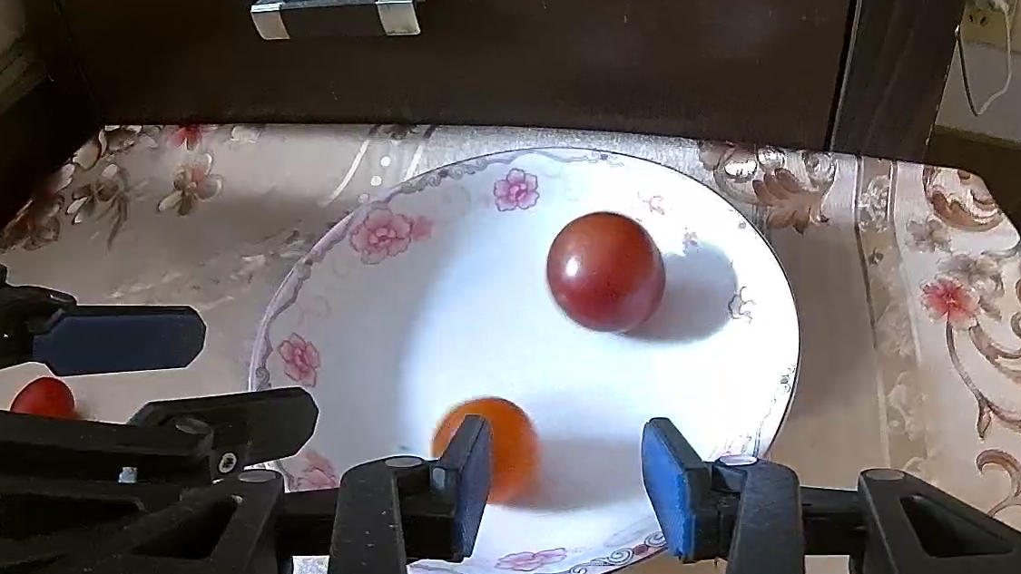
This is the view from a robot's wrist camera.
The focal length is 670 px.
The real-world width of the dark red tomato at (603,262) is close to 0.04 m.
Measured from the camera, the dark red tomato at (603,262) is 0.22 m away.
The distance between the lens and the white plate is 0.26 m.
